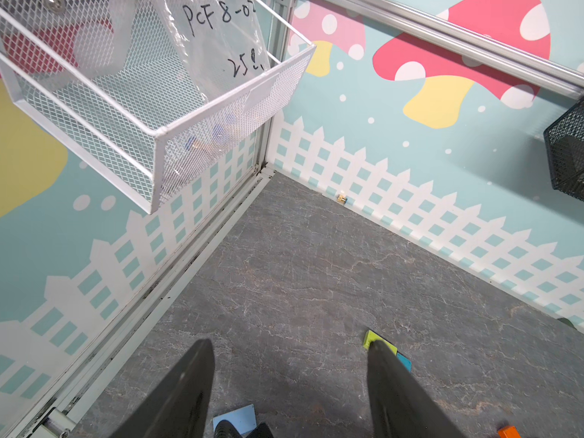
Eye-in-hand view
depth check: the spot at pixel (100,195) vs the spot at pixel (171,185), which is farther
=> the spot at pixel (100,195)
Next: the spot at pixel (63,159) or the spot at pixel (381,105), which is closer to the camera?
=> the spot at pixel (63,159)
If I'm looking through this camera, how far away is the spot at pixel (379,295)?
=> about 0.576 m
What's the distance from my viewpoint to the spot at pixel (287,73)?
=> about 0.259 m
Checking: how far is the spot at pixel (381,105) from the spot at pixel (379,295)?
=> about 0.399 m
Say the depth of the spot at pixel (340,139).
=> about 0.650 m
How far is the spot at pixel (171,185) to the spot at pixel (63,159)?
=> about 0.154 m
